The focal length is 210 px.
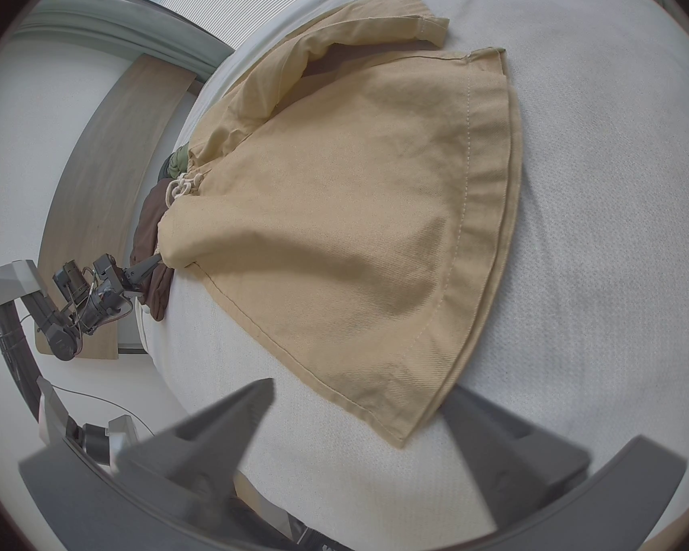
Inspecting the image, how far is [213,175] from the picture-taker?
242mm

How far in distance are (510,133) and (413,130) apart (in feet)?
0.168

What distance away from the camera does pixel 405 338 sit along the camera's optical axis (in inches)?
3.53

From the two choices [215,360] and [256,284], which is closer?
[256,284]

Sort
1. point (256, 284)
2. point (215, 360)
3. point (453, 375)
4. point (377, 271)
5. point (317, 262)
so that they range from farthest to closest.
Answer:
point (215, 360)
point (256, 284)
point (317, 262)
point (377, 271)
point (453, 375)

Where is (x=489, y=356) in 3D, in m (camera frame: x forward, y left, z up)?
(0.069, -0.057, -0.032)

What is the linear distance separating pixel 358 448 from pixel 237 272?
0.167 metres

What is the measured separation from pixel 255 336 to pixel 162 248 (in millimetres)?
216

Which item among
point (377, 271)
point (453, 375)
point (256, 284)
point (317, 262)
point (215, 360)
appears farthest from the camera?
point (215, 360)

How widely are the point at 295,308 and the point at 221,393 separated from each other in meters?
0.147

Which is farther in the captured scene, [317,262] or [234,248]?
[234,248]

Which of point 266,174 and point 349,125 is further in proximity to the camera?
point 266,174

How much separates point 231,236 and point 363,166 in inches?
4.46

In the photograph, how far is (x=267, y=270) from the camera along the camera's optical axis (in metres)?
0.153

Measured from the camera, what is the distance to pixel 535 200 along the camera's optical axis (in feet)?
0.207

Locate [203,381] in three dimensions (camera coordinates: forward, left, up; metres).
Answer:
(0.209, 0.173, -0.128)

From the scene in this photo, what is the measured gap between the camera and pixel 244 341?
0.532 ft

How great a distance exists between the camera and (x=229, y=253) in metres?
0.185

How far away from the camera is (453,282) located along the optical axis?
0.081 m

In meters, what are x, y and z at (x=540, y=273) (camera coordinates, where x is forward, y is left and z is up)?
(0.061, -0.075, 0.001)

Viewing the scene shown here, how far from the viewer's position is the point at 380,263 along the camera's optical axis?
10.1 cm

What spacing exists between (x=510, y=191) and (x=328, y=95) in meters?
0.156

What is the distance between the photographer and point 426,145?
0.093 m
